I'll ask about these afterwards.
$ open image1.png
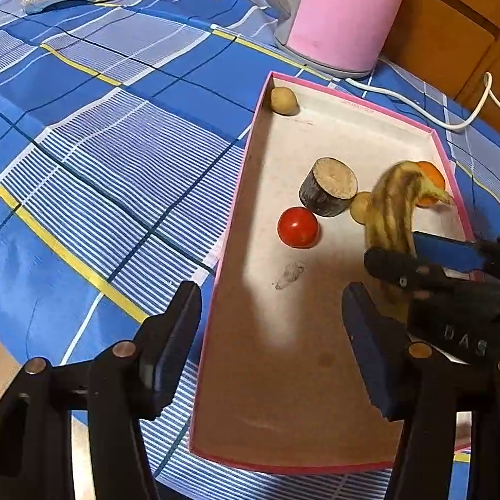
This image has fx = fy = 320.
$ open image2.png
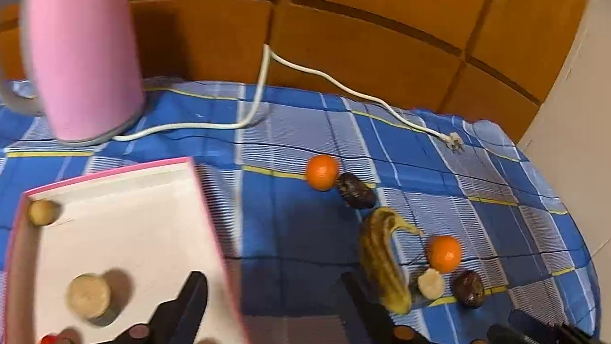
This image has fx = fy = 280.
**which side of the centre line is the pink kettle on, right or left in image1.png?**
right

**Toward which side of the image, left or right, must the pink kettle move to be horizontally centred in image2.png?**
right

